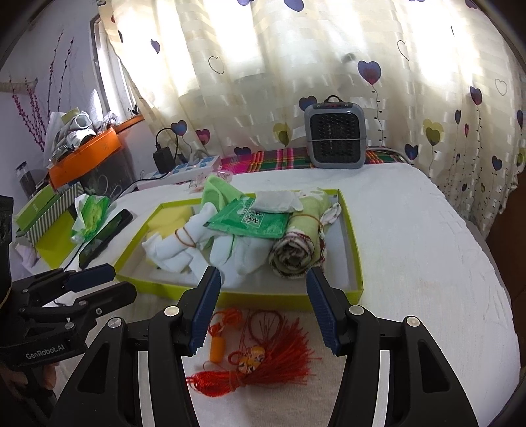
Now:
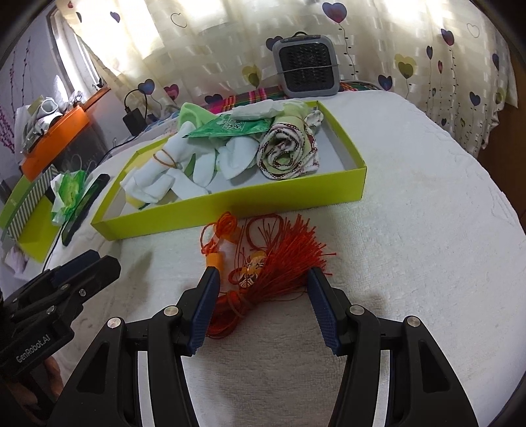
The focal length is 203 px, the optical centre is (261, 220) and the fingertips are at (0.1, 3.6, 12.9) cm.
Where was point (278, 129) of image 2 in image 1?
[291, 239]
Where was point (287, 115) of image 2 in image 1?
[304, 215]
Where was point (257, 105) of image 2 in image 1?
[278, 196]
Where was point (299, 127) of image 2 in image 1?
[312, 235]
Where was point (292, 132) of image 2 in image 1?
[304, 243]
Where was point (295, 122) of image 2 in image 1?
[309, 228]
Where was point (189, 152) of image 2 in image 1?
[208, 235]
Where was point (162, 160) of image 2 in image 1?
[183, 240]
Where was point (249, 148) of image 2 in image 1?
[263, 247]
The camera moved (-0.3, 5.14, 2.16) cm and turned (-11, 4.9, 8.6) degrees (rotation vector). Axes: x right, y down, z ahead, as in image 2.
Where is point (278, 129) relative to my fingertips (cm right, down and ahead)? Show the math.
Same point in image 1: (291, 239)
Lens distortion: too large to triangulate
Depth by eye ≈ 14.4 cm
Right of the camera ≈ 1.3 cm
Down from the camera ≈ -7.0 cm
Offset = (right, down, depth) - fingertips = (1.3, -7.0, 14.4) - (0.1, 3.6, 12.9) = (1.2, -10.6, 1.5) cm
Between the fingers? no
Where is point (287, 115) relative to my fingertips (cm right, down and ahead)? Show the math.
Same point in image 1: (304, 215)
Lens distortion: too large to triangulate
Depth by eye ≈ 17.2 cm
Right of the camera ≈ 2.5 cm
Down from the camera ≈ -9.9 cm
Offset = (right, down, depth) - fingertips = (2.5, -9.9, 17.2) - (0.1, 3.6, 12.9) = (2.4, -13.5, 4.3) cm
Between the fingers? no
